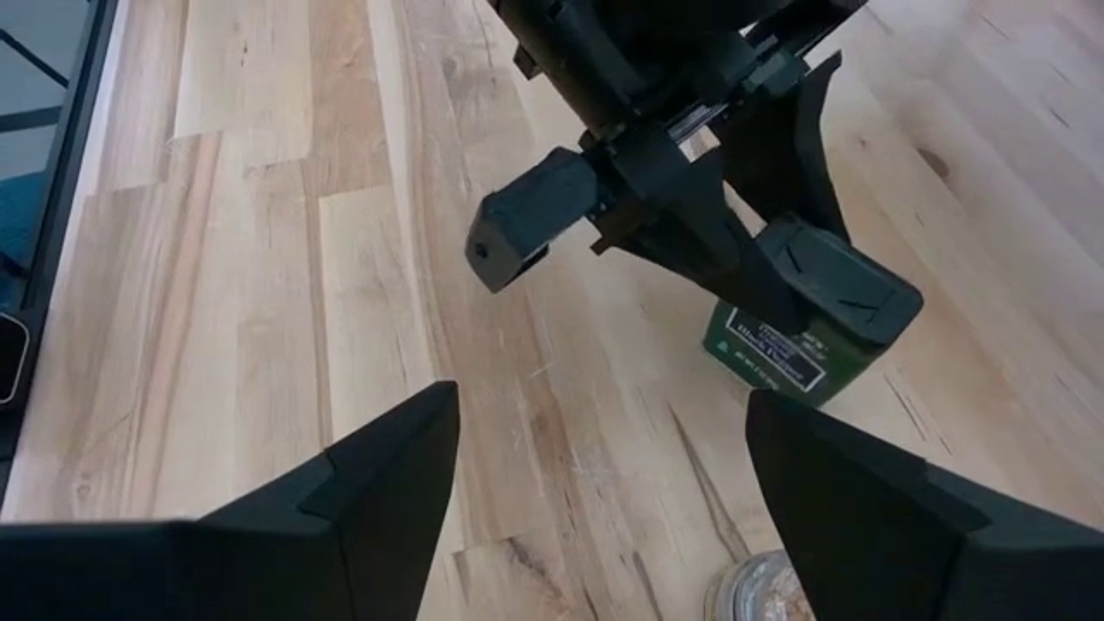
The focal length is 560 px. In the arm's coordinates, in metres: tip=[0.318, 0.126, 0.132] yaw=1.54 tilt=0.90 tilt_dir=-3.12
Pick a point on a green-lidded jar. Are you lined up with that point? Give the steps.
Green-lidded jar: pixel (865, 302)
Going straight down, the gripper lands at: (601, 534)
Gap right in the picture ≈ 0.091 m
Gap up in the picture ≈ 0.061 m
Picture right, in the arm's axes = (cos(yaw), sin(yaw)) = (cos(1.54), sin(1.54)) = (0.031, 1.000)
Picture up, in the arm's axes = (-sin(yaw), cos(yaw)) = (-1.000, 0.031)
Move = gap right × picture right + gap up × picture up = 0.091 × (0.031, 1.000) + 0.061 × (-1.000, 0.031) = (-0.058, 0.093) m
Target = tip + move = (0.318, 0.126) + (-0.058, 0.093) = (0.260, 0.219) m
Length of the move = √((-0.058)² + 0.093²) = 0.110 m
Lined up (within 0.02 m)? 0.110 ≥ 0.02, so no
